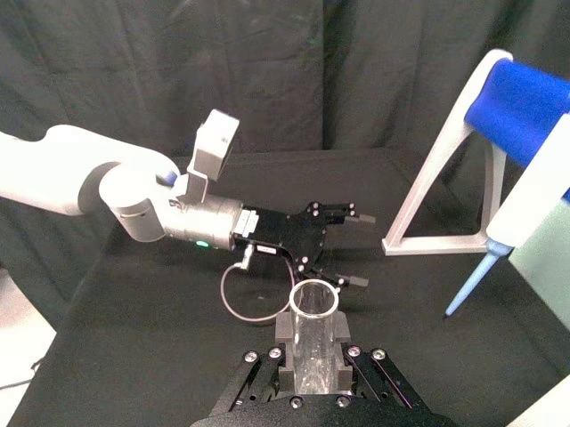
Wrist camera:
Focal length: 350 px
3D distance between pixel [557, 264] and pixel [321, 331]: 85.7cm.
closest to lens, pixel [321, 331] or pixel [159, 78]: Pixel [321, 331].
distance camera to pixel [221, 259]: 51.0cm.
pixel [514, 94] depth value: 33.1cm.
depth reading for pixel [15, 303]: 131.7cm.
